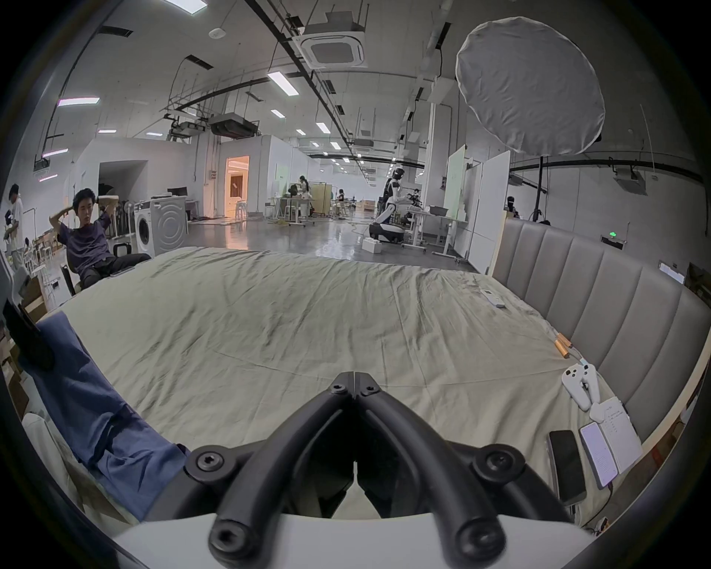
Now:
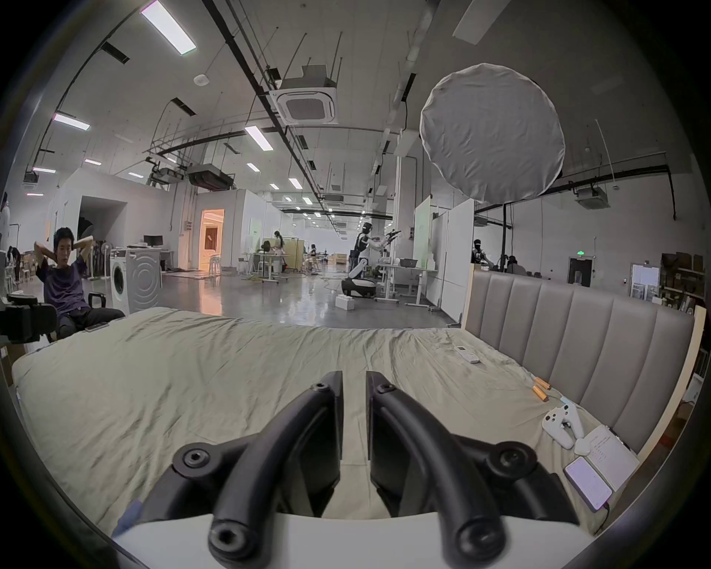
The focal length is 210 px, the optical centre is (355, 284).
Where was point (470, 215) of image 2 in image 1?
[505, 170]
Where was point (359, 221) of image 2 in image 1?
[389, 168]
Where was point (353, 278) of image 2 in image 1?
[381, 223]
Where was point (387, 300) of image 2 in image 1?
[414, 247]
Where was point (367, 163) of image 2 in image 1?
[399, 109]
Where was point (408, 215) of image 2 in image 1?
[440, 164]
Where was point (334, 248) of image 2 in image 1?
[363, 195]
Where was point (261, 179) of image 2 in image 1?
[287, 125]
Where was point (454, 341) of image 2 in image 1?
[480, 285]
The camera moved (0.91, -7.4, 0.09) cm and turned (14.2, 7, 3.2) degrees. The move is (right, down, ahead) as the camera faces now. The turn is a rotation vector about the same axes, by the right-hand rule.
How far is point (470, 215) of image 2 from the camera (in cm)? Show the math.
Same point in image 1: (505, 170)
Lens distortion: too large to triangulate
Depth ≈ 240.1 cm
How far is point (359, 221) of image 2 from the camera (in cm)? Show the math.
Same point in image 1: (389, 168)
Lens distortion: too large to triangulate
Depth ≈ 714.0 cm
